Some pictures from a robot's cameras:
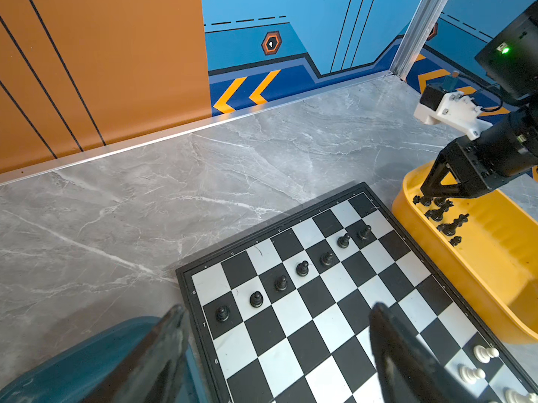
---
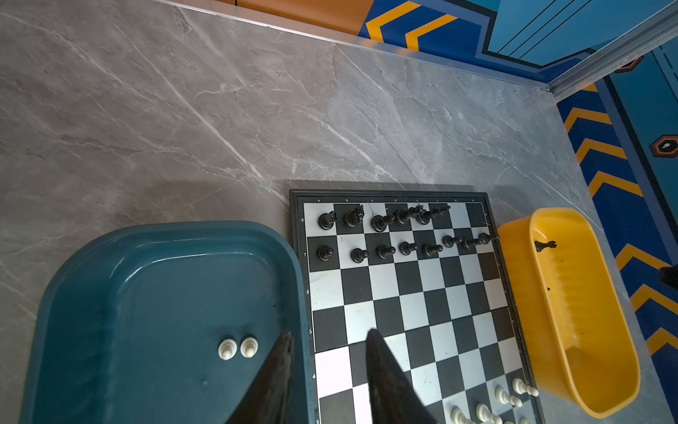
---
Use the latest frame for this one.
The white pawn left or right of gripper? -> Right.
